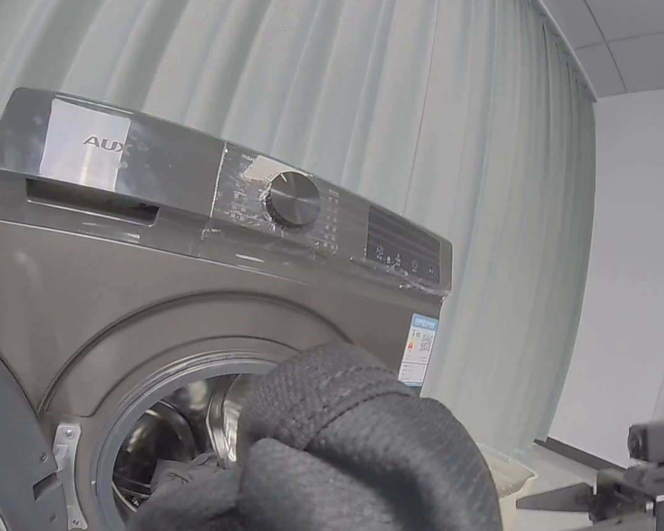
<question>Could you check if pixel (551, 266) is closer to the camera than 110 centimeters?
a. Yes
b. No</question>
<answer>b. No</answer>
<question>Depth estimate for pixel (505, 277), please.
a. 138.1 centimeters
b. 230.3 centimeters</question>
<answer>a. 138.1 centimeters</answer>
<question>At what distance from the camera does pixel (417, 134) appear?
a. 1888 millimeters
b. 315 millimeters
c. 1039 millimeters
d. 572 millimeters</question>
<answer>c. 1039 millimeters</answer>
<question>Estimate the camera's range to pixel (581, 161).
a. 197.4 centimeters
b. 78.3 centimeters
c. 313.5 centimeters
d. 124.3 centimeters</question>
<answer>a. 197.4 centimeters</answer>
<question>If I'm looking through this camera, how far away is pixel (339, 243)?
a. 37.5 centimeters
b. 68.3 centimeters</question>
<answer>a. 37.5 centimeters</answer>
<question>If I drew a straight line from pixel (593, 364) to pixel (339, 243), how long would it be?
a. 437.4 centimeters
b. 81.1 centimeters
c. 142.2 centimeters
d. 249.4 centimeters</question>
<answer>d. 249.4 centimeters</answer>
